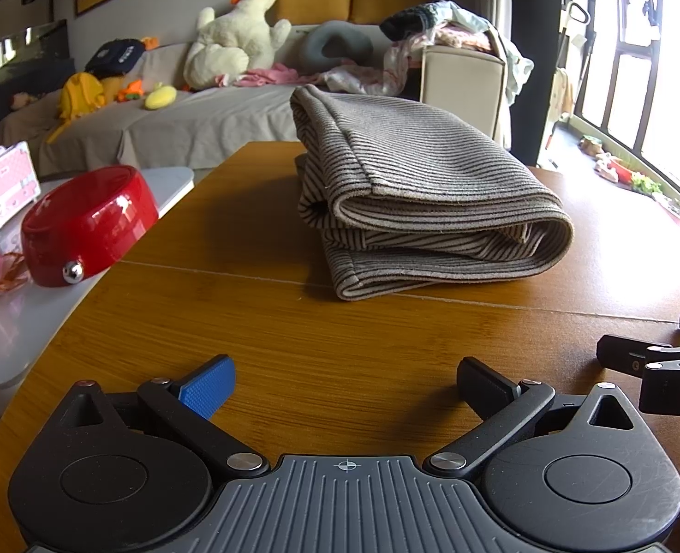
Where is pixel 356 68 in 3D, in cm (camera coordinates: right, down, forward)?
(5.8, -76.5, 110.2)

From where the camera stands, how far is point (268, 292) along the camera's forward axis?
196mm

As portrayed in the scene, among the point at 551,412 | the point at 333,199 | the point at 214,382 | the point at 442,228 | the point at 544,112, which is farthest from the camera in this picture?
the point at 544,112

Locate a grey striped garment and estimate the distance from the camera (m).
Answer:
(419, 190), 0.163 m

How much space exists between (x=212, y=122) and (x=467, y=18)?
86.0 cm

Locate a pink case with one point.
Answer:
(6, 190)

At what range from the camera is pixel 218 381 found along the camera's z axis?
11.9cm

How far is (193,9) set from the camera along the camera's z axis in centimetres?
135.4

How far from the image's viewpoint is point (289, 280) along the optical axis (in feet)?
0.673

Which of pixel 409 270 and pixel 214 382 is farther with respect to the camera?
pixel 409 270

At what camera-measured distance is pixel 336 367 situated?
0.157 metres

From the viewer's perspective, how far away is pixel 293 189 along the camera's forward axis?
30.1cm

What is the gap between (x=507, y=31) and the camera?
96.9 cm

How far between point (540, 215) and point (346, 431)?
6.18 inches

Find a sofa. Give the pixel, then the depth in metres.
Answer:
(197, 121), 1.016 metres

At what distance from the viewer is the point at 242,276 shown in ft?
0.680

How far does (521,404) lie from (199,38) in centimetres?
183.3

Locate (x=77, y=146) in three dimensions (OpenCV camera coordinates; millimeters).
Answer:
(-1157, -571, 1110)

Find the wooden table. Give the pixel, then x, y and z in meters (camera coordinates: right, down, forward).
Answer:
[234,324], at (-0.056, 0.025, 0.177)

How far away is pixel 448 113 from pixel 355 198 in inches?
6.11

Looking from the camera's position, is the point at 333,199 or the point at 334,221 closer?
the point at 333,199
